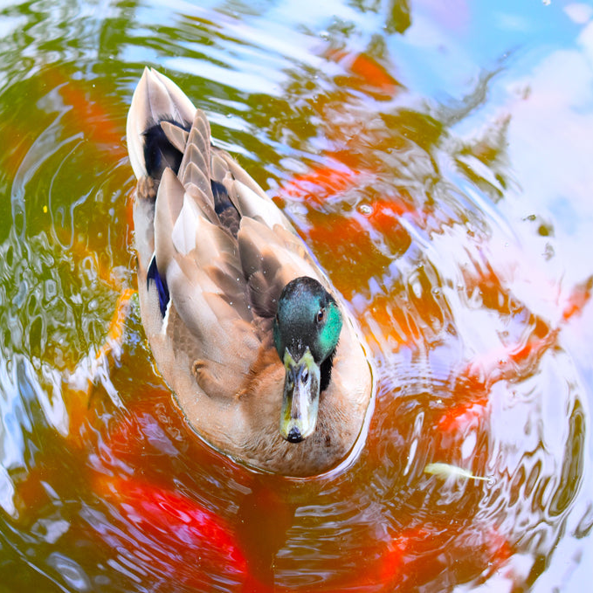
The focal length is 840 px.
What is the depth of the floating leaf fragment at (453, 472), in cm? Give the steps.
Edge pixels: (425, 466), (491, 479)
True size ≈ 28.7 cm
Size in pixels = √((491 − 425)² + (479 − 466)²) = 67 px
Distance from the camera = focal length × true size ÷ size in pixels = 840 × 28.7 ÷ 67 = 359.8 cm
